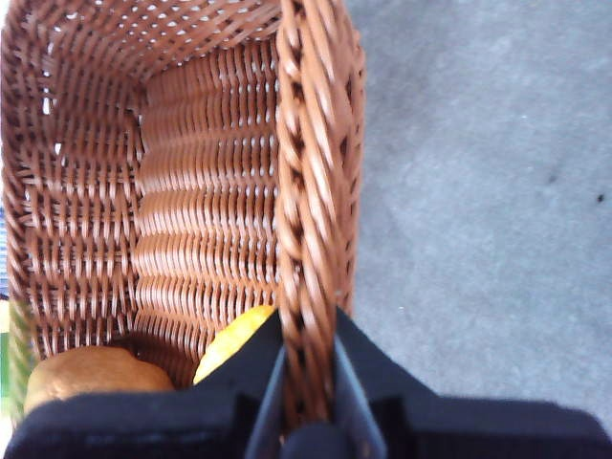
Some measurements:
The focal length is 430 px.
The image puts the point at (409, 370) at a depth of 27.0 cm.
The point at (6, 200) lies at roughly 21.5 cm from the camera.
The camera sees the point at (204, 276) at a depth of 21.7 cm.
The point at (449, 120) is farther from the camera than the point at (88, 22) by 4.8 cm.
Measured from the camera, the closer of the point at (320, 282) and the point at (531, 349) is the point at (320, 282).
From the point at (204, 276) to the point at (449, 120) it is 17.3 cm.
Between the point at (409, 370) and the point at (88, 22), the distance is 26.5 cm.
